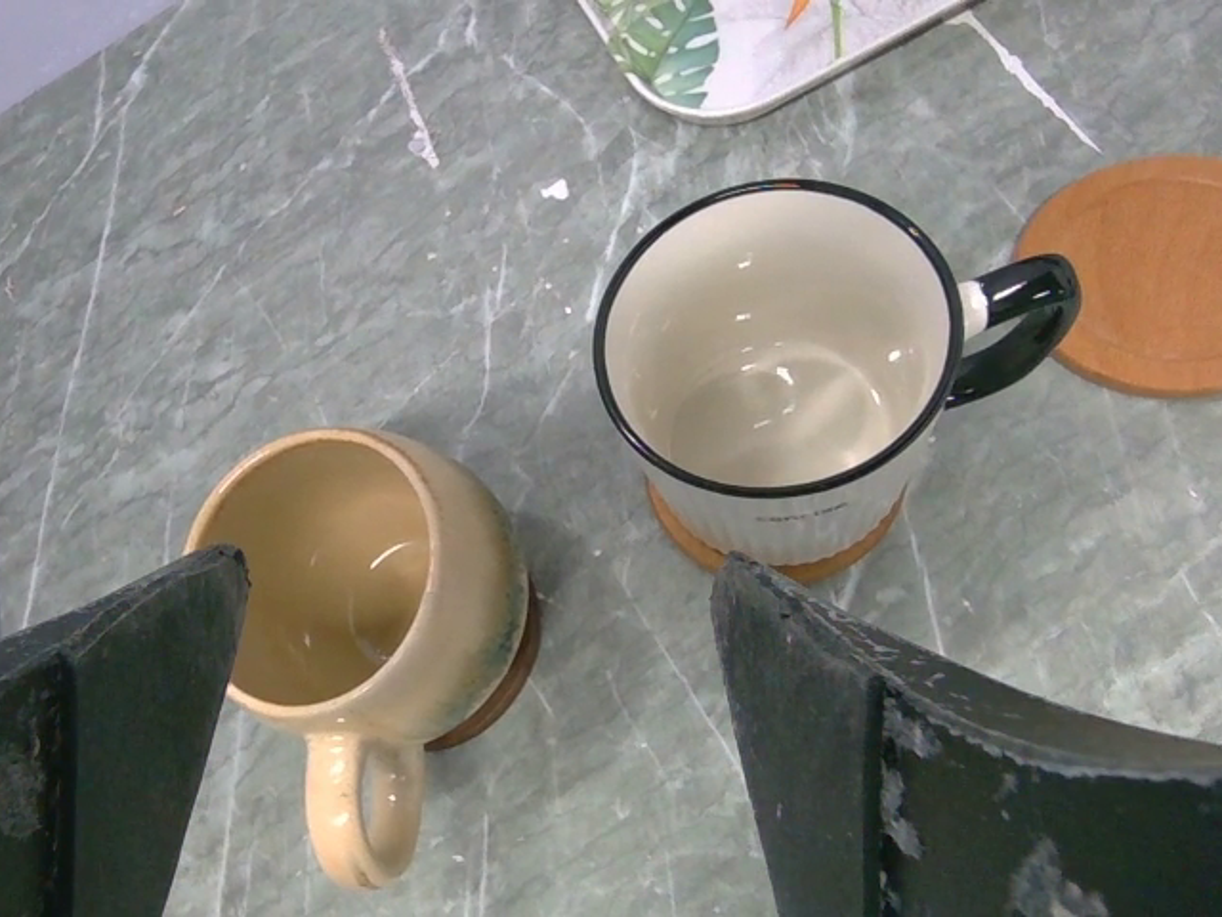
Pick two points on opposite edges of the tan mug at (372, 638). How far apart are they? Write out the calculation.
True span ≈ 9.1 cm
Edges: (246, 709), (520, 557)
Apparent span = sqrt((520 - 246)^2 + (709 - 557)^2) = 313 px
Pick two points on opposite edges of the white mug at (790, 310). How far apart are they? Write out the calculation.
True span ≈ 8.8 cm
Edges: (684, 207), (925, 442)
Apparent span = sqrt((925 - 684)^2 + (442 - 207)^2) = 337 px
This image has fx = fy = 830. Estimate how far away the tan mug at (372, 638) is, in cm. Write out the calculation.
Distance = focal length * true span / apparent span = 830 * 9.1 / 313 = 24.1 cm
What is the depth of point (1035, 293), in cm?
20.0
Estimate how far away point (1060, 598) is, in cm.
25.8
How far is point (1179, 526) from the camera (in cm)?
25.4
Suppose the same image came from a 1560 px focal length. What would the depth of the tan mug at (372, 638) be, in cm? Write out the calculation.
Distance = focal length * true span / apparent span = 1560 * 9.1 / 313 = 45.4 cm
